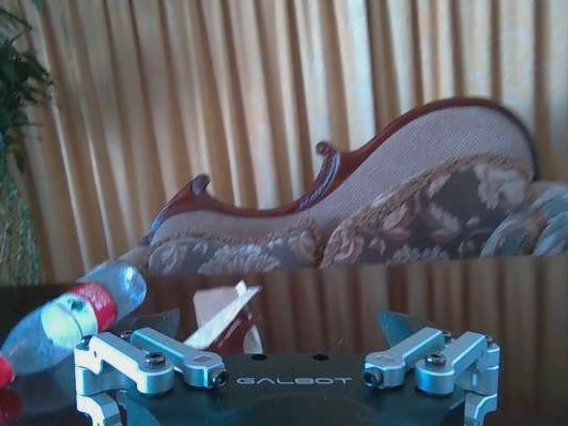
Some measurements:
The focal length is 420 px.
[request] What depth would a depth sensor at the camera report for the tabletop at (521, 316)? (in meters) Number only.
[reply] 0.43
[request] Can you tell if the bottle at (60, 325) is more than 1 metre away from the camera? Answer yes or no.
[reply] no
[request] Of the spot at (127, 10) and the spot at (0, 33), which lies nearer to the camera?
[reply] spot at (0, 33)
[request] How far off is the tabletop at (521, 316) from the bottle at (60, 325)? (in meters) Number only.
[reply] 0.48
[request] Would the spot at (262, 199) be more than 4 metres from the camera in this shot? Answer yes or no.
[reply] no
[request] distance from camera to the spot at (488, 48)? (in meters) Number only.
[reply] 2.13
